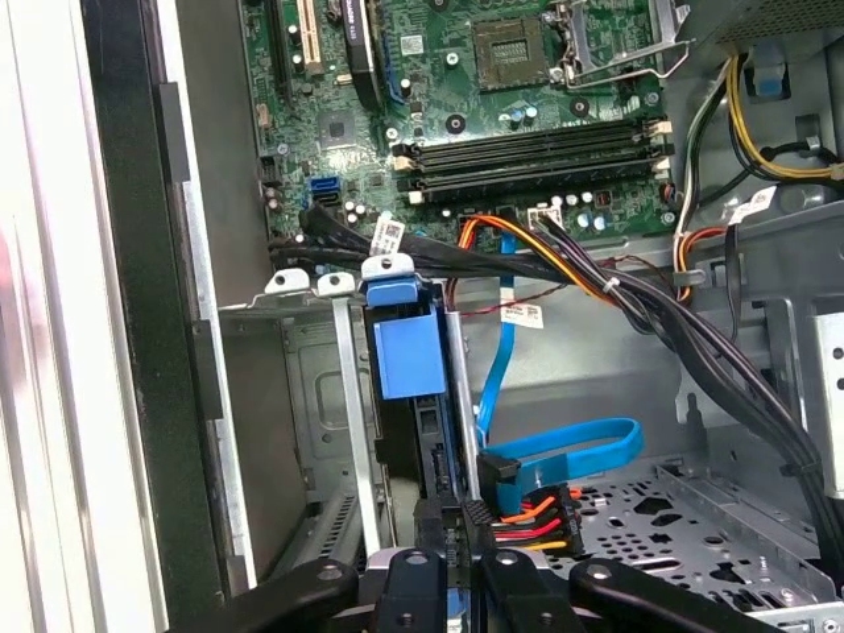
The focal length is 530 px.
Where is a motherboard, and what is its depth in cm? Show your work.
Pixel: (429, 112)
Edges: (255, 121), (667, 121)
Size in pixels = 667 - 255 = 412 px
Actual size ~ 24.3 cm
Depth = focal length * actual size / size in pixels = 530 * 24.3 / 412 = 31.3 cm
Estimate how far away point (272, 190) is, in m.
0.308
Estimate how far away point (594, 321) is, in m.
0.332
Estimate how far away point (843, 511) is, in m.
0.187
